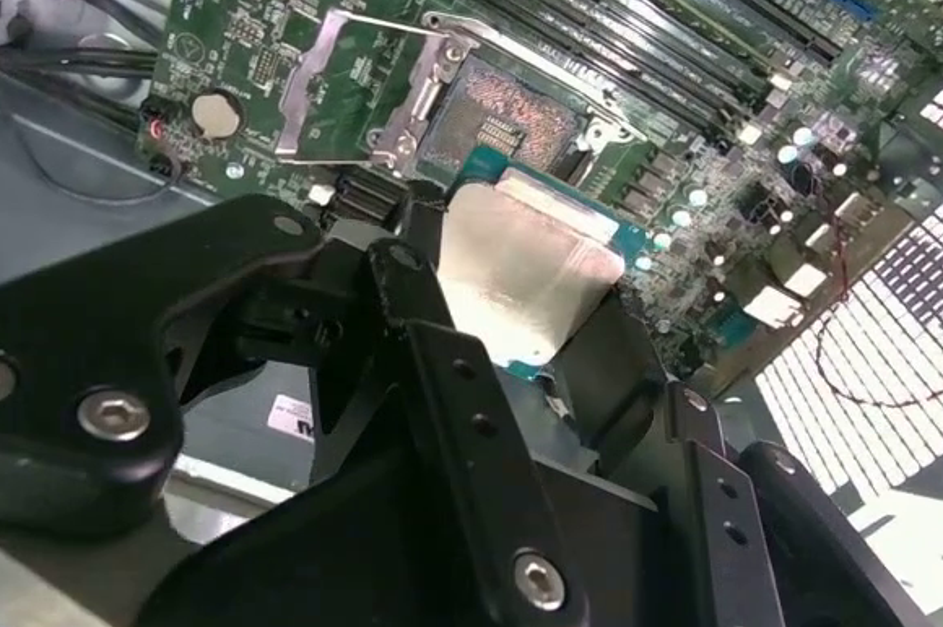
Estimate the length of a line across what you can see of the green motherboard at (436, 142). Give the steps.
Physical size ~ 33.4 cm
Opposite edges: (142, 142), (886, 142)
Size in the image = 886 - 142 = 744 px
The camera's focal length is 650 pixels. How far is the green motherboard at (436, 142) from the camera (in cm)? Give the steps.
Distance = focal length * physical size / size in the image = 650 * 33.4 / 744 = 29.2 cm
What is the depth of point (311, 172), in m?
0.298
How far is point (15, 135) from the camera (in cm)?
26.9
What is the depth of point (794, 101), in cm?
27.4
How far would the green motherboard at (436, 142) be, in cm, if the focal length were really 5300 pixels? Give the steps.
Distance = focal length * physical size / size in the image = 5300 * 33.4 / 744 = 237.9 cm
